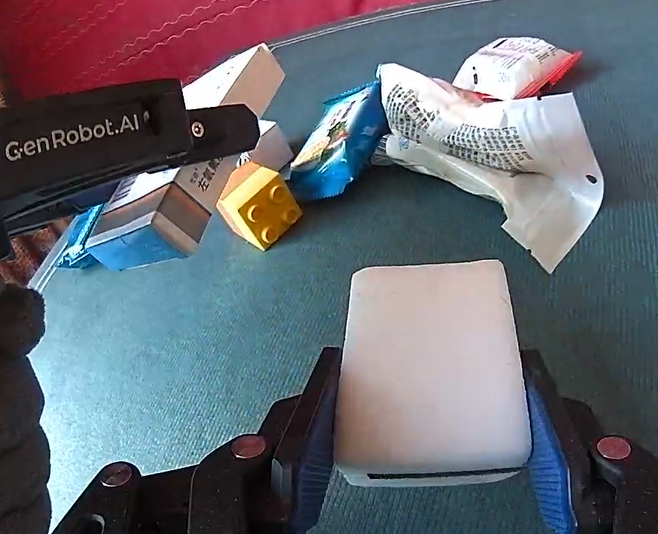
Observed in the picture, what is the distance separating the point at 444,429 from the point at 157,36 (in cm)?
75.9

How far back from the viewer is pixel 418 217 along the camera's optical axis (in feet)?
0.733

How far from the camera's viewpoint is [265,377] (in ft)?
0.646

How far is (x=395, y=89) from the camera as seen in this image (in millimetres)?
217

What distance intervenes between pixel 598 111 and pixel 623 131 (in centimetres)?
2.6

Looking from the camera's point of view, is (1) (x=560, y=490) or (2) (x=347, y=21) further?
(2) (x=347, y=21)

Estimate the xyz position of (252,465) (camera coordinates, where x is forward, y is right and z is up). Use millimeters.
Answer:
(77, -15, -35)

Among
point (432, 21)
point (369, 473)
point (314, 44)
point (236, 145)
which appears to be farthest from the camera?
point (314, 44)

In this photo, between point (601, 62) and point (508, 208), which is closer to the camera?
point (508, 208)

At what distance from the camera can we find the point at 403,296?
0.120 metres

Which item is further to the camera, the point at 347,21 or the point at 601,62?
the point at 347,21

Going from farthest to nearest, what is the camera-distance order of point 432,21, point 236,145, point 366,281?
point 432,21, point 236,145, point 366,281

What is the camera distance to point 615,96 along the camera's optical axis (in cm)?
22.5

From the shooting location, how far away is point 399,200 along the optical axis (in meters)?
0.239

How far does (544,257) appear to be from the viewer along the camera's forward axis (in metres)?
0.170

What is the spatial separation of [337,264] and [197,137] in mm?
104

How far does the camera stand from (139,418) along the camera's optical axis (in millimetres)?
213

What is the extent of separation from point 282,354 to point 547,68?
227 mm

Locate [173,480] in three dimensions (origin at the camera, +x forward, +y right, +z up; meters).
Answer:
(0.080, -0.032, -0.041)

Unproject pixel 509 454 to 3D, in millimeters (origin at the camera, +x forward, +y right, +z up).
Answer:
(89, 38, -42)

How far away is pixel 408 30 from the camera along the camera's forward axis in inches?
16.46

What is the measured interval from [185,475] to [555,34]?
1.257ft

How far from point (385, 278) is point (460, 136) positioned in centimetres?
9.3
